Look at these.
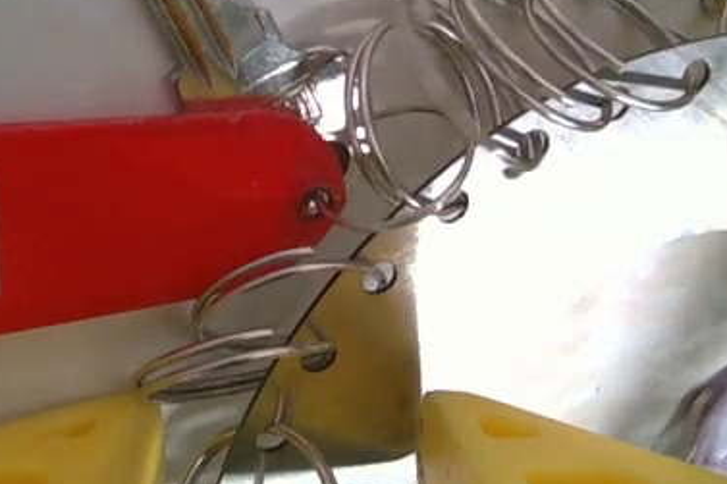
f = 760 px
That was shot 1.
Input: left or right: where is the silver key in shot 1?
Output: left
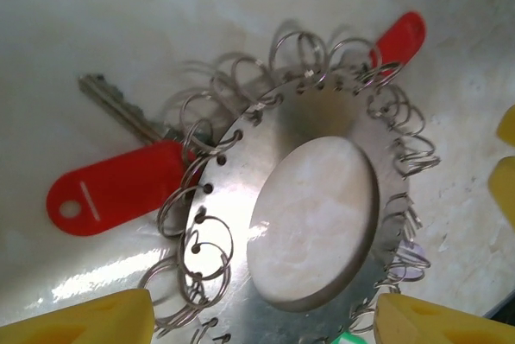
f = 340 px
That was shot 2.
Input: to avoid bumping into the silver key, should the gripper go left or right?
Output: right
